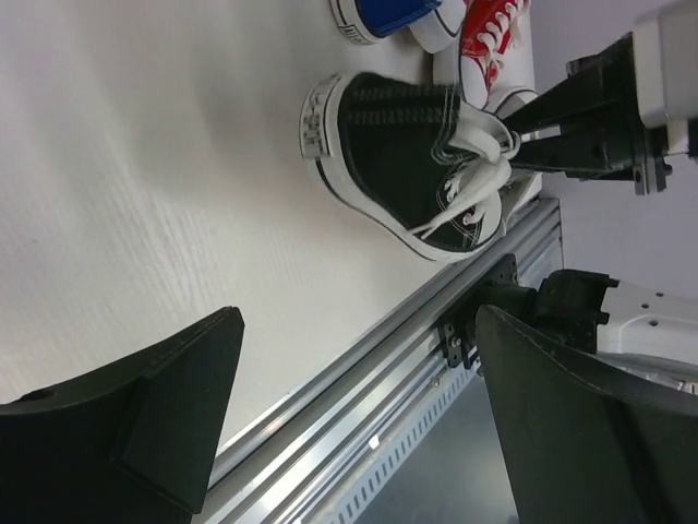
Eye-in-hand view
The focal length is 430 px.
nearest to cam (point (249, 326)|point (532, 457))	point (532, 457)
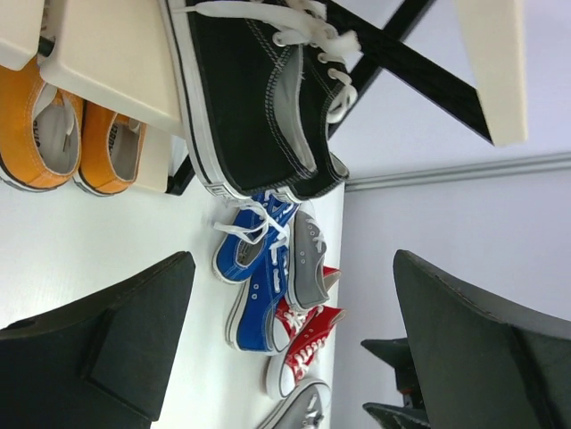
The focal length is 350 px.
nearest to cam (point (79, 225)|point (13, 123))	point (13, 123)
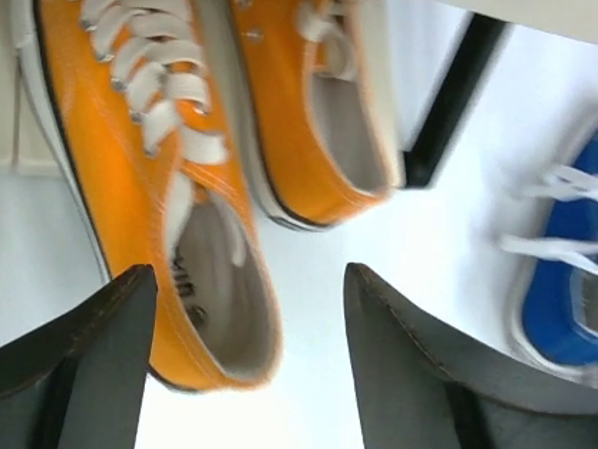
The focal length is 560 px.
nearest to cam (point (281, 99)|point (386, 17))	point (281, 99)
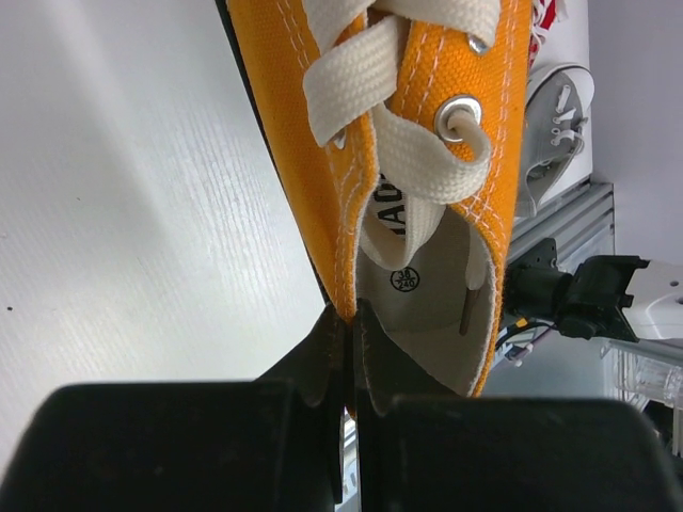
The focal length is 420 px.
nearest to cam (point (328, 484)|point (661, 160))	point (328, 484)
